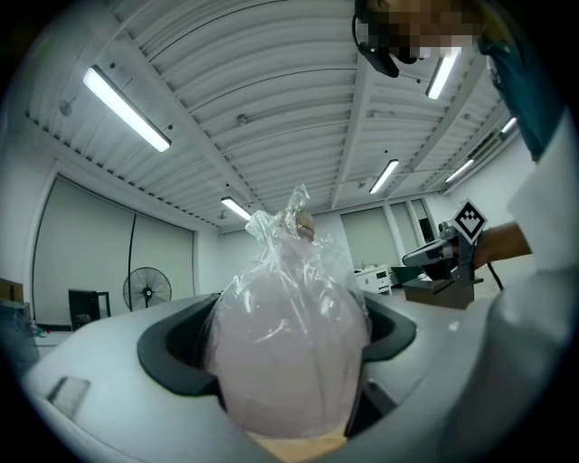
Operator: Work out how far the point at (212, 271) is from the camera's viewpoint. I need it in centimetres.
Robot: 375.4
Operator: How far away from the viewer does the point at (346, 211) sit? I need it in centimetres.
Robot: 420.4
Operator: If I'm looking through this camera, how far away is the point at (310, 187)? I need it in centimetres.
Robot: 307.4
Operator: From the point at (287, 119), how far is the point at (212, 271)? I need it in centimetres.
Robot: 420.5
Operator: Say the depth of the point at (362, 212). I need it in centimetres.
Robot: 420.7
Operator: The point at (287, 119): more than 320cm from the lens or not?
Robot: No.
